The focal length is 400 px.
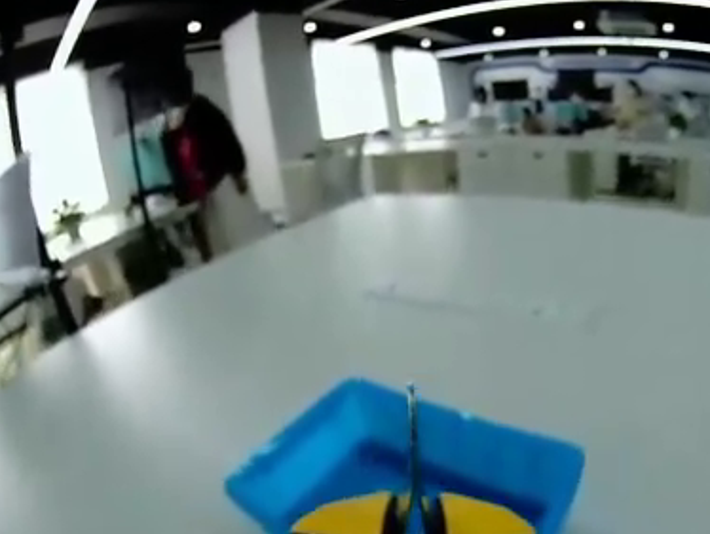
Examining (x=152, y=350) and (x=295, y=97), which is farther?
(x=295, y=97)

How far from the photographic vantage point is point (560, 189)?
2069mm

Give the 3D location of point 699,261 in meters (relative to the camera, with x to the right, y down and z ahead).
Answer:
(0.514, -0.020, 0.443)

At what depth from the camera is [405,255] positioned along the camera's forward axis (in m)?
0.66

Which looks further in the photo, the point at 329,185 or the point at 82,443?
the point at 329,185

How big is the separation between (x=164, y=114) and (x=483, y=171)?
1808 millimetres

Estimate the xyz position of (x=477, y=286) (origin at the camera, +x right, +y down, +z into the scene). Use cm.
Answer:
(15.8, 2.4, 50.2)

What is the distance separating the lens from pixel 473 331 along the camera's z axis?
403mm

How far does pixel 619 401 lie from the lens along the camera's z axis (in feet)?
0.84

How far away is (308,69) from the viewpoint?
350.4 centimetres

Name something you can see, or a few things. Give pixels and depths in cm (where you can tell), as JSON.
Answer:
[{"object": "container", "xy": [338, 468], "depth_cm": 25.7}, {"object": "tweezers", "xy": [412, 430]}]

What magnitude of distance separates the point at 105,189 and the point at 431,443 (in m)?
3.51

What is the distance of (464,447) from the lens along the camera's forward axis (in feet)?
0.74

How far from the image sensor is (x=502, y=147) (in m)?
2.24

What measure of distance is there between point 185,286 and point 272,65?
3.04 metres

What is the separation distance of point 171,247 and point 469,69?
432.4 centimetres

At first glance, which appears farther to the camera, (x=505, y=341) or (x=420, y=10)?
(x=420, y=10)

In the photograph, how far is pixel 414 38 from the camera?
4.57 metres
